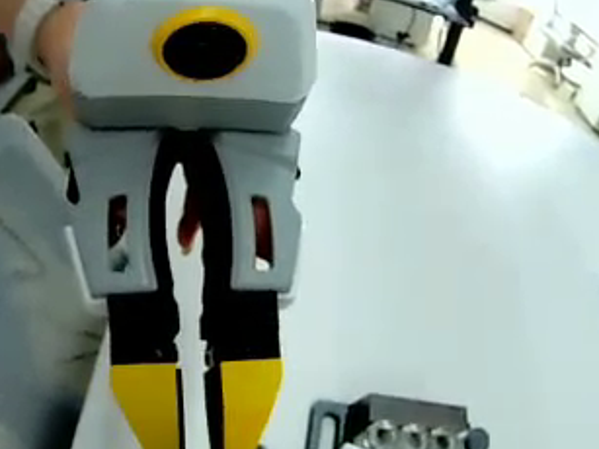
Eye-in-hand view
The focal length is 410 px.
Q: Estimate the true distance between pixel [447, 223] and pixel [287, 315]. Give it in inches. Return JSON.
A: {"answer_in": 8.9}
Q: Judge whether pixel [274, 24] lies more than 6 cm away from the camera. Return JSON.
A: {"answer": true}
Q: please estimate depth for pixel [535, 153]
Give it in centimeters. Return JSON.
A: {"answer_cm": 63.5}
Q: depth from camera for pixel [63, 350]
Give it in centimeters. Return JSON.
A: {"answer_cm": 27.2}
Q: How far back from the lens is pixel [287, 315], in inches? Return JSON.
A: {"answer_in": 12.8}
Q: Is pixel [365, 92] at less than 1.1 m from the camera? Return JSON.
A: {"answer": true}
